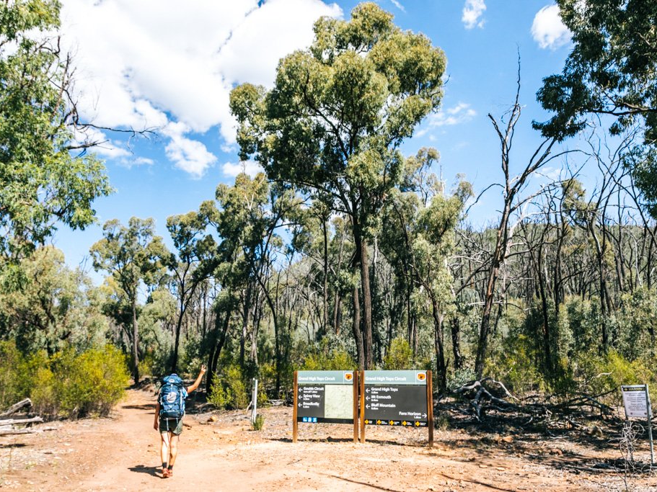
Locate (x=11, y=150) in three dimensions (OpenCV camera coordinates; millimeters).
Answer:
(-7074, -2126, 9789)

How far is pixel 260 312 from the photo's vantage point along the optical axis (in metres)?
31.8

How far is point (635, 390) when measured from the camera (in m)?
7.81

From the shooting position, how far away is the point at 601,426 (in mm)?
10897

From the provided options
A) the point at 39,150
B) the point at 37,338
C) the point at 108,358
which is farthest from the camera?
the point at 37,338

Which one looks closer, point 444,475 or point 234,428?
point 444,475

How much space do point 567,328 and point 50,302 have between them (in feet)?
104

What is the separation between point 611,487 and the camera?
19.3ft

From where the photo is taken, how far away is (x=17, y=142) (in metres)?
9.74

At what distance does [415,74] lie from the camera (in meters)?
16.0

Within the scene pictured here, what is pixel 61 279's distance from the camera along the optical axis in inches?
944

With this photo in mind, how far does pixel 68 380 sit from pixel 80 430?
316 centimetres

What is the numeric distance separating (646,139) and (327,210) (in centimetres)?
1295

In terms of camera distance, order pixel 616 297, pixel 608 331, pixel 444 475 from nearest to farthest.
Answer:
pixel 444 475
pixel 608 331
pixel 616 297

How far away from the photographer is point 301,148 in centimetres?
1556

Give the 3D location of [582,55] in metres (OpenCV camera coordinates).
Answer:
(8.05, -6.06, 13.55)

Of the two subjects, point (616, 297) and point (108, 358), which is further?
point (616, 297)

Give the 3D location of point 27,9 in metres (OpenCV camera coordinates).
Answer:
(-6.18, -4.87, 9.00)

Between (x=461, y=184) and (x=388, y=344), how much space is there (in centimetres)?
1314

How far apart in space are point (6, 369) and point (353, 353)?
15.2 m

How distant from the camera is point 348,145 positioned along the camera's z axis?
51.0 feet

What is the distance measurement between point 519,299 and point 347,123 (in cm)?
4049
